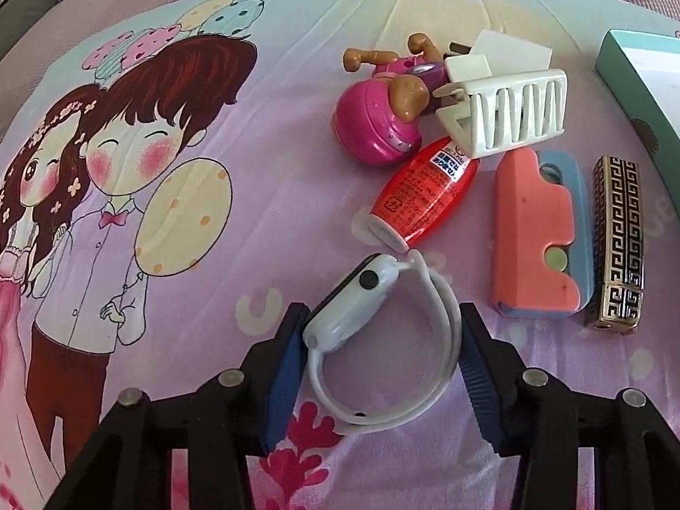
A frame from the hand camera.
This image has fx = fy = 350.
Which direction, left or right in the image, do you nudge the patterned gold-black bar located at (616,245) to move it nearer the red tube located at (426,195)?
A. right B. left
B
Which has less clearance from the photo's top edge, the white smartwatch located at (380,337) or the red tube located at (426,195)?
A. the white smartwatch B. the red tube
B
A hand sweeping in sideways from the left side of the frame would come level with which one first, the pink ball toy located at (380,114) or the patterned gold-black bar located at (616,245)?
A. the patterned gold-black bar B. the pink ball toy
B
